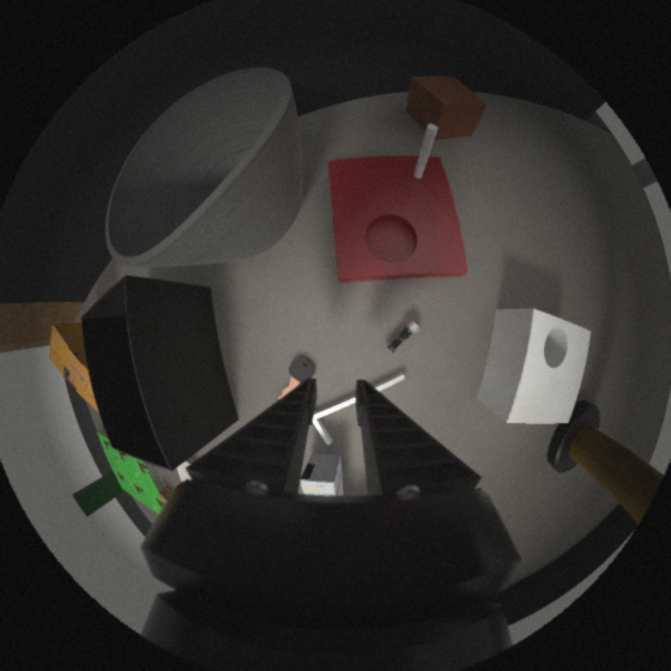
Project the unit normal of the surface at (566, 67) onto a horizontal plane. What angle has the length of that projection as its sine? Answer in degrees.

~90 deg.

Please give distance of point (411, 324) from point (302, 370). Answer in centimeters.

~9.0 centimetres.

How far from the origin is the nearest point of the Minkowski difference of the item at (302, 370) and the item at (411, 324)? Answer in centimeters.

~5.7 centimetres.

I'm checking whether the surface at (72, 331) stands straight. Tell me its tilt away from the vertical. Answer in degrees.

~0 deg.

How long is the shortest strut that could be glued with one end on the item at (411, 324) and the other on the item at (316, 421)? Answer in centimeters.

~1.6 centimetres.

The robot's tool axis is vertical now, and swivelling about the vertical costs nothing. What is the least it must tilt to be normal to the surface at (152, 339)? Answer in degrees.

~90 deg.

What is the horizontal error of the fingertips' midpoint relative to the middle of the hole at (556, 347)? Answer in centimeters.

~15.5 centimetres.

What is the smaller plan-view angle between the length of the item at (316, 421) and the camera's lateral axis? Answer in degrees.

~28 deg.

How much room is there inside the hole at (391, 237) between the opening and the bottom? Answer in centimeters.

~1.1 centimetres.

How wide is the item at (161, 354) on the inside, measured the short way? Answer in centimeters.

~11.0 centimetres.

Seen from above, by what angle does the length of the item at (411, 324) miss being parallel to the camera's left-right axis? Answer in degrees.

~46 deg.

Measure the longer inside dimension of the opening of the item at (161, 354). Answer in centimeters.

~12.5 centimetres.

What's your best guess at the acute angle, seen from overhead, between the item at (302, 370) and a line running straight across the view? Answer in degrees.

~56 deg.

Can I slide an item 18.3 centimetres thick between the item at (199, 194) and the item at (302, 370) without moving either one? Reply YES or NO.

NO.

